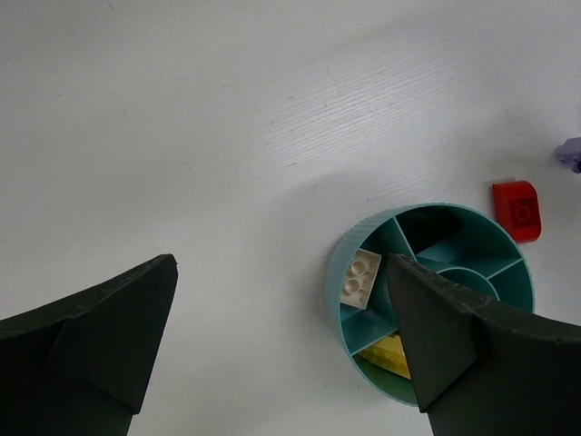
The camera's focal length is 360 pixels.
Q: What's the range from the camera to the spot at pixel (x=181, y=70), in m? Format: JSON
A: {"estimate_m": 0.334}
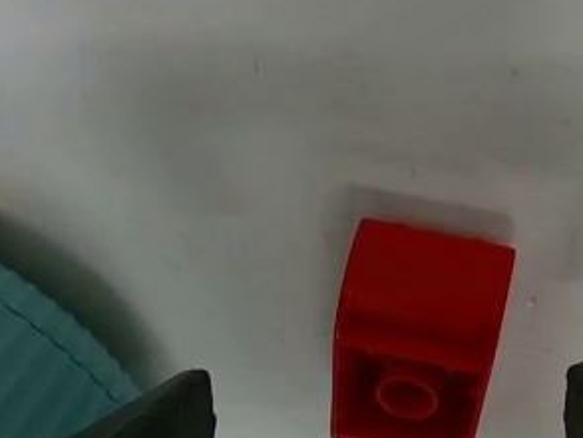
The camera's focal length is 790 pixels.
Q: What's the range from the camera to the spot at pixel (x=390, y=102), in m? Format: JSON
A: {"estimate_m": 0.145}
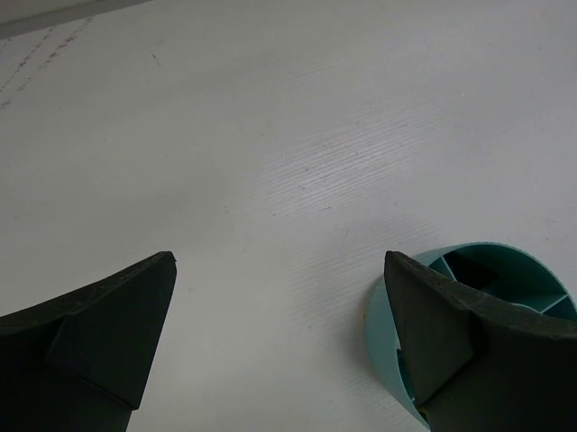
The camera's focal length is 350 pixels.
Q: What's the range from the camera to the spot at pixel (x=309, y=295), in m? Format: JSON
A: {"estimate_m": 0.334}
